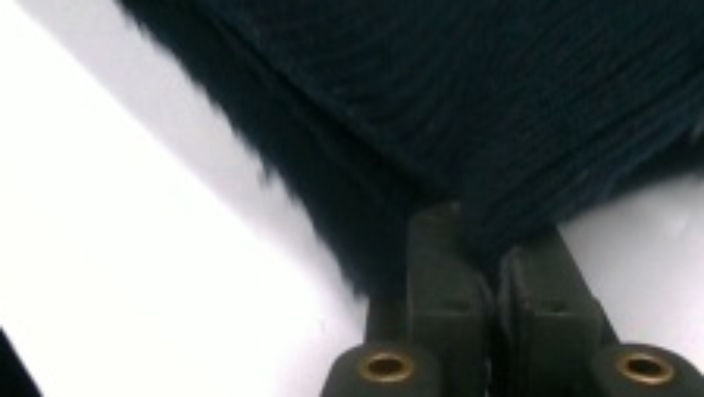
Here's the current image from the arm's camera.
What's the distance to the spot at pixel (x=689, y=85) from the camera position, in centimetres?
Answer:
12.8 centimetres
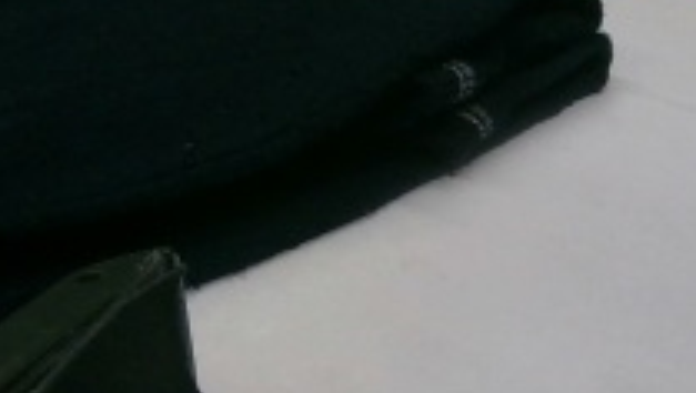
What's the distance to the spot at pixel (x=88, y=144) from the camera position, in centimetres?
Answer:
21.6 centimetres
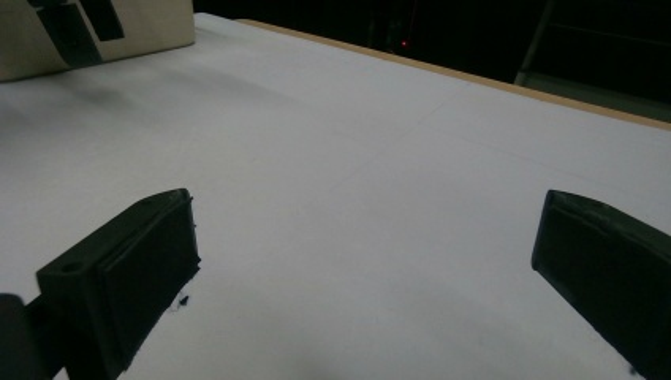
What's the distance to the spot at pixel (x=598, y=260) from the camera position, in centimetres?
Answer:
7.3 centimetres
